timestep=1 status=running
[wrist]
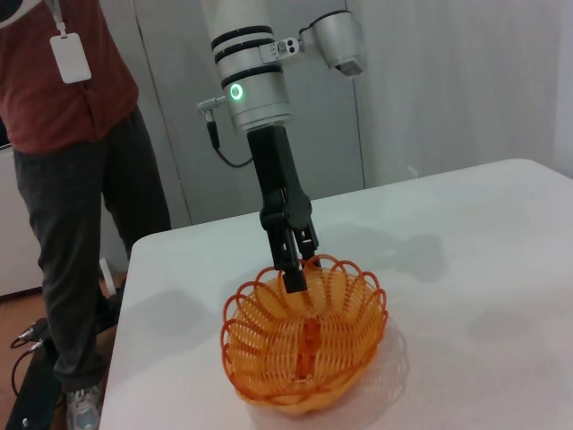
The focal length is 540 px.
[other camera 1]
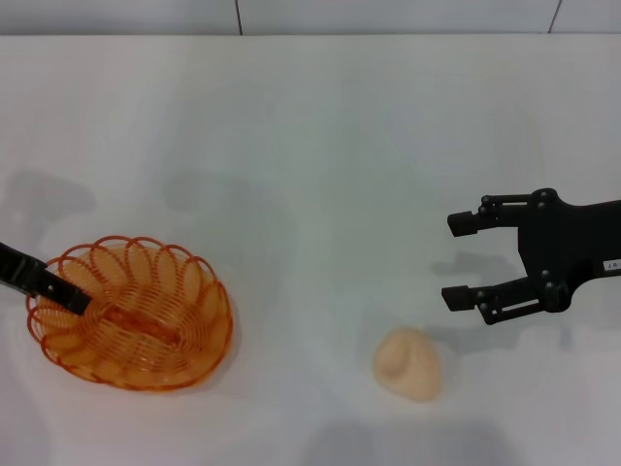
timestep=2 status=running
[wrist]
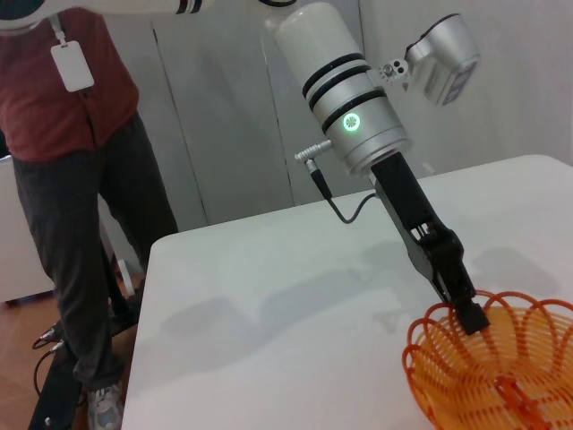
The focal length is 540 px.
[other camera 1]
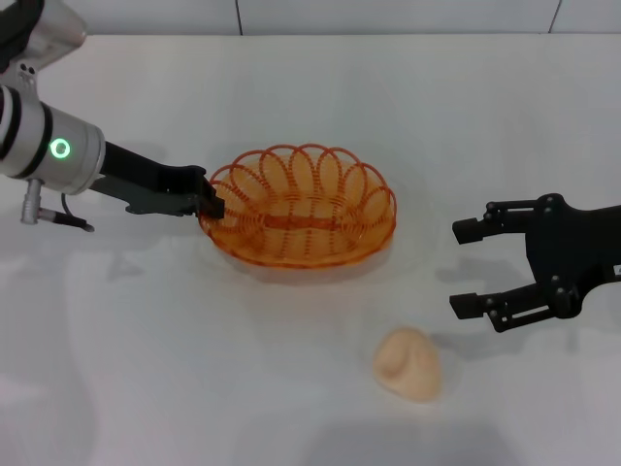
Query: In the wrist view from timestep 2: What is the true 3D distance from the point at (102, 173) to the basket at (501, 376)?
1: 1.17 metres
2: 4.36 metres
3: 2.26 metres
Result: 1
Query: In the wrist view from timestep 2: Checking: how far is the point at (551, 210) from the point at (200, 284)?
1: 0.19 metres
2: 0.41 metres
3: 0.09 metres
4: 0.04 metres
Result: 2
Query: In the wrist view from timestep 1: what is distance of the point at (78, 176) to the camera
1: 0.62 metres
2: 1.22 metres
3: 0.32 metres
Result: 2
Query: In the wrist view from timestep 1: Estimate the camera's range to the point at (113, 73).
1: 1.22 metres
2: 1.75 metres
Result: 1
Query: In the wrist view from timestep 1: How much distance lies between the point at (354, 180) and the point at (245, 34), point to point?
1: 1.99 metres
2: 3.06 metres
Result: 1
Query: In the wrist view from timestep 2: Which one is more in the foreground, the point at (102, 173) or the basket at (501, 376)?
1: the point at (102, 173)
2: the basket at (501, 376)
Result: 2
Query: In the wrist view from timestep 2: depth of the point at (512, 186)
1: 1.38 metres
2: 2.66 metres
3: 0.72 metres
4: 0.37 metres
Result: 3
